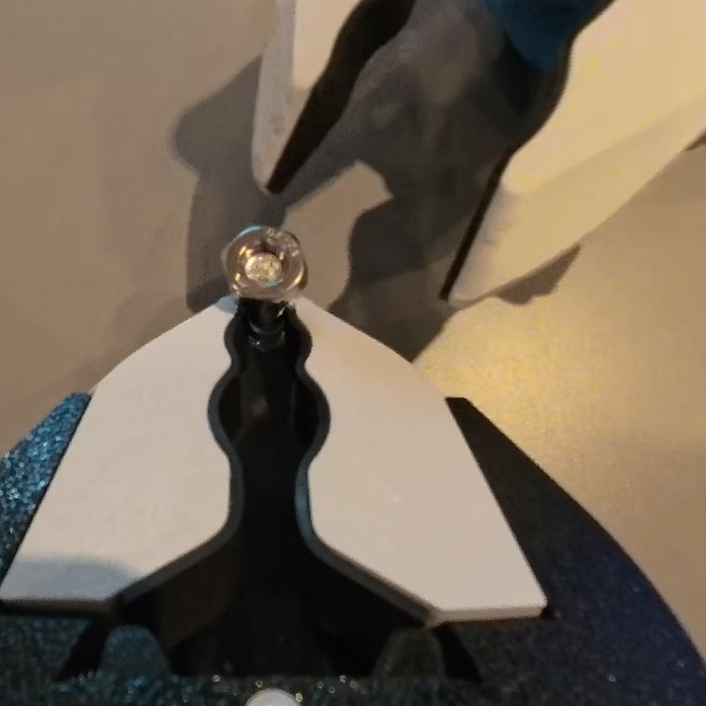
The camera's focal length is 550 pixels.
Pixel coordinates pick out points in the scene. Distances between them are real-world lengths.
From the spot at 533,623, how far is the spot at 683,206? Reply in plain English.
distance from the spot at 533,623 to the spot at 683,206 is roughly 158 millimeters
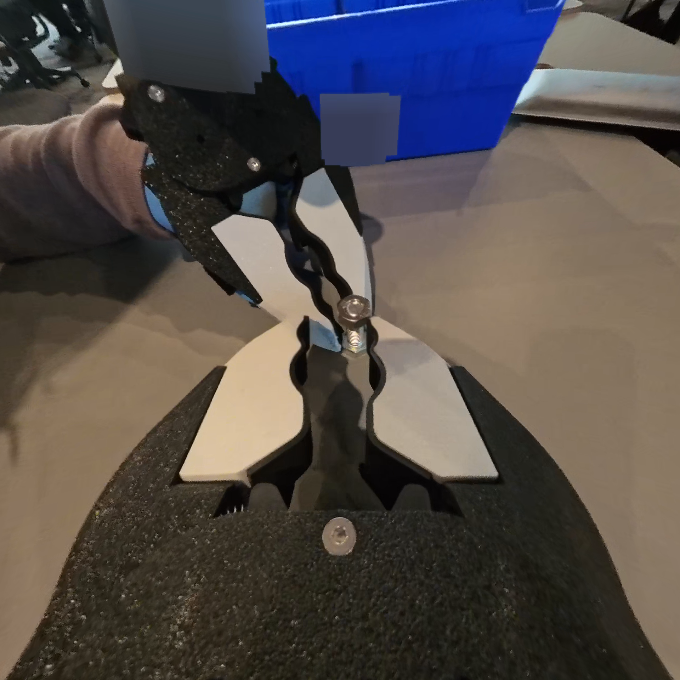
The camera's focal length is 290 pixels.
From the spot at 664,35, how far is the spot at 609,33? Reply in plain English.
distance from the spot at 664,35 to the spot at 609,33 is roughly 1956 millimeters
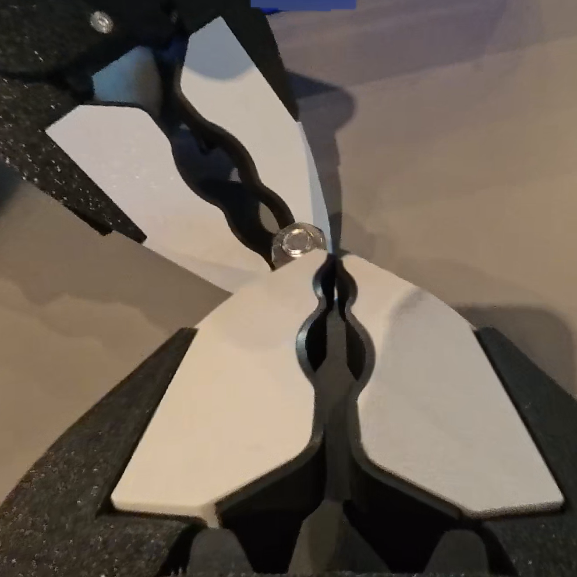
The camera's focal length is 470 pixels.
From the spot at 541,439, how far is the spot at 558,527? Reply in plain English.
distance from the spot at 541,439 to the spot at 558,527 is roughly 14 millimeters
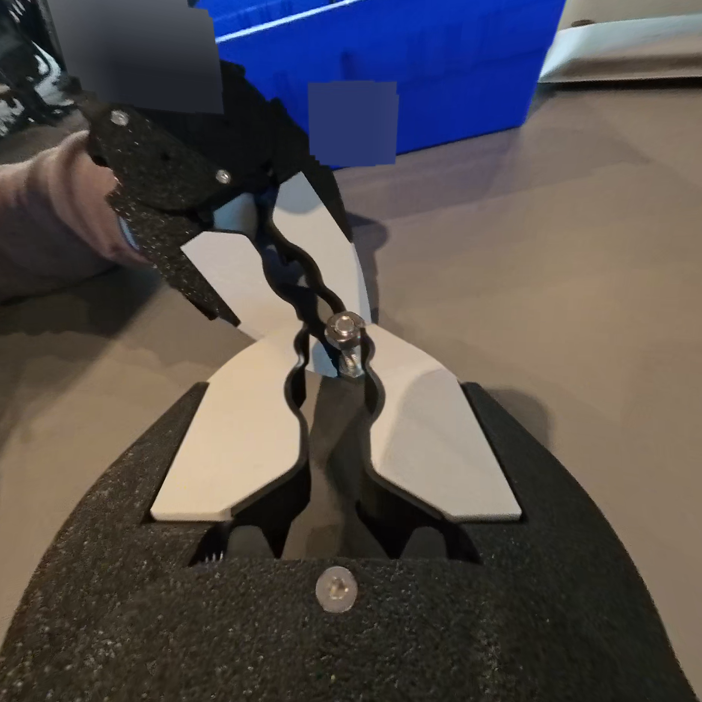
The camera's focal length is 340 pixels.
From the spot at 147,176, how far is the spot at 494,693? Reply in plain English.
distance from the spot at 147,176 to the spot at 494,693 is roughly 178 millimeters
